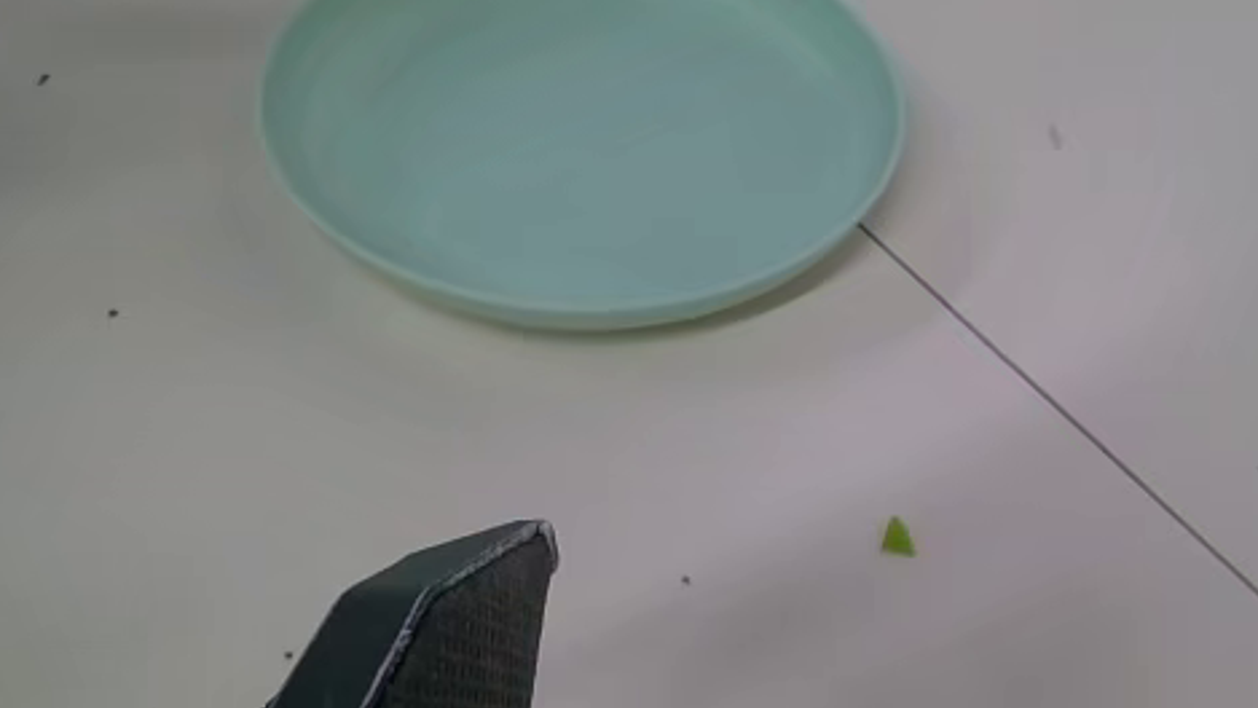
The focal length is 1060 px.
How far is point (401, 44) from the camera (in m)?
0.363
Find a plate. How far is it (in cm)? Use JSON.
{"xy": [561, 119], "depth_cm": 35.6}
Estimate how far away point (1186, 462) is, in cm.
31.2
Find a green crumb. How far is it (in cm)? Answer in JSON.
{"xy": [897, 540], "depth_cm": 28.1}
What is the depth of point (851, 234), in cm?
34.5
